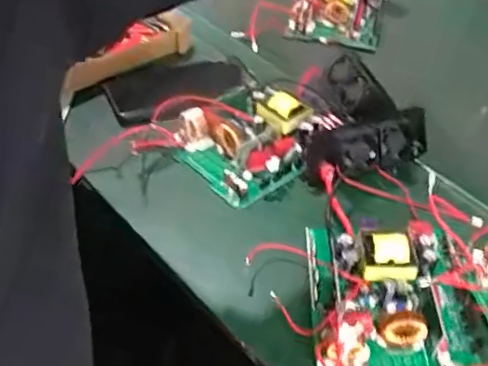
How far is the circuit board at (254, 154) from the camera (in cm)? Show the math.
Opposite edges: (175, 133), (312, 133)
True size ≈ 14.3 cm
Size in pixels = 312 - 175 = 137 px
Focal length ≈ 530 px
Depth = focal length · true size / size in pixels = 530 · 14.3 / 137 = 55.3 cm
